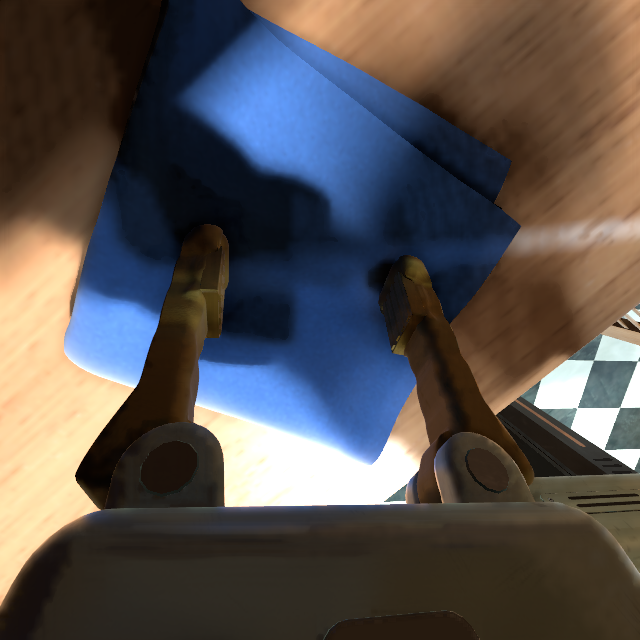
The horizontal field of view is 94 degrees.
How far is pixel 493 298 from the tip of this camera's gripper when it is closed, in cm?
11.0

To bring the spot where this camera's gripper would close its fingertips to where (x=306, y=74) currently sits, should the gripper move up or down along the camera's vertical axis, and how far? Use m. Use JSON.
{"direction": "up", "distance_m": 0.069}

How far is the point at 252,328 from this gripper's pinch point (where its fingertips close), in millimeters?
37

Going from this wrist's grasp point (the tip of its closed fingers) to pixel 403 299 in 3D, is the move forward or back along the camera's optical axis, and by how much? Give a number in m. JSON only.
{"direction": "back", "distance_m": 0.019}

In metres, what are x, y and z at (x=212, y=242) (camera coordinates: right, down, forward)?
(-0.040, -0.029, 0.110)

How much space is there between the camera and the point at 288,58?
0.107 meters

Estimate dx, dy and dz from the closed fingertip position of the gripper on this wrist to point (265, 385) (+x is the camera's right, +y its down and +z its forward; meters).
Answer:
(-0.022, 0.053, 0.007)

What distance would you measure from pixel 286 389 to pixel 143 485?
95mm

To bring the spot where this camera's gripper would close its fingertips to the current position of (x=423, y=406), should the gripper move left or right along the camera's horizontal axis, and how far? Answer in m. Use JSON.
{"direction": "right", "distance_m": 0.038}

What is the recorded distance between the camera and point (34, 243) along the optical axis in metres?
0.130

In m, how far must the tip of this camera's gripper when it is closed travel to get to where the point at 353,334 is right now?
0.036

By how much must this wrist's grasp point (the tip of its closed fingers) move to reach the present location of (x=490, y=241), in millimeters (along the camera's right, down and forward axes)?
(83, -14, 2)

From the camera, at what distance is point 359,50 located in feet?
0.421

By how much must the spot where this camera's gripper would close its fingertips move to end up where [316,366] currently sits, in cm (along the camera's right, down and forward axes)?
(0.3, 4.4, 1.0)

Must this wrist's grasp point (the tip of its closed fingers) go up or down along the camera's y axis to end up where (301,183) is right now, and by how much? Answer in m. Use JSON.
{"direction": "up", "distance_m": 0.034}

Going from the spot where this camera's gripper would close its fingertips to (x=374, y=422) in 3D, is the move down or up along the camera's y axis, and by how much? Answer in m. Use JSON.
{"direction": "down", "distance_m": 0.075}

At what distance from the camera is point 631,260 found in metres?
0.176

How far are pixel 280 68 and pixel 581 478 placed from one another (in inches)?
16.76

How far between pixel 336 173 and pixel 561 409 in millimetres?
1549

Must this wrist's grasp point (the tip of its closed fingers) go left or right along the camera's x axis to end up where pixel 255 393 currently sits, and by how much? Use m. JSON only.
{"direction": "left", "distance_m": 0.026}
